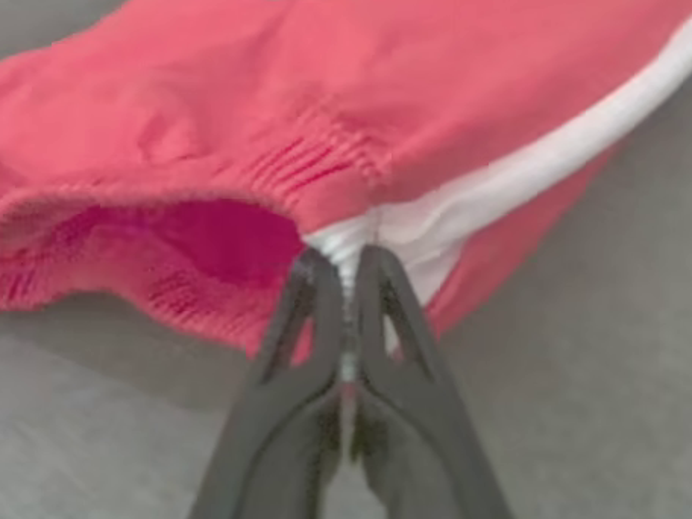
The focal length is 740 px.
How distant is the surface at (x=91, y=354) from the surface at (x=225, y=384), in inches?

Taking depth into account, the surface at (x=225, y=384) and the surface at (x=91, y=354) are 1.4 in apart.

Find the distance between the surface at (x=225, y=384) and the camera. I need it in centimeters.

Relative to the camera, the surface at (x=225, y=384) sits at a depth of 18.2 cm.

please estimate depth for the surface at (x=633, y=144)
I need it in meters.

Along the camera's viewing axis, the surface at (x=633, y=144) is 0.259 m out.

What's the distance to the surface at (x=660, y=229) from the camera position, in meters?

The distance from the camera to the surface at (x=660, y=229) is 0.227 m.

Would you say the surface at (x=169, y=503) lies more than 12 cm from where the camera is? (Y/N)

Y

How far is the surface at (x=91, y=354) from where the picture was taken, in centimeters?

In this image, the depth of the surface at (x=91, y=354) is roughly 18.9 cm.

